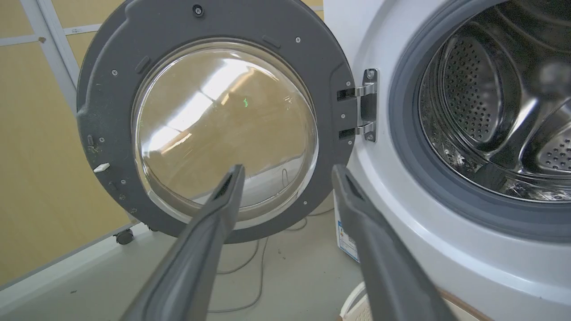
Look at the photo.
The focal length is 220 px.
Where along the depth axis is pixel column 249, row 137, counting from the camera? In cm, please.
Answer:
About 33.6 cm.
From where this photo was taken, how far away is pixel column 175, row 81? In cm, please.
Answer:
About 30.0 cm.
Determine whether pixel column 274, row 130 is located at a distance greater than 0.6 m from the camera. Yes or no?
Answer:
No.
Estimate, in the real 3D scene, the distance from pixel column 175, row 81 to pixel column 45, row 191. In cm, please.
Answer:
About 75.7 cm.
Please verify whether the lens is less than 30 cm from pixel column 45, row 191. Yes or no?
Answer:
No.
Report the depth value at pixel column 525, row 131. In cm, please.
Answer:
About 50.0 cm.
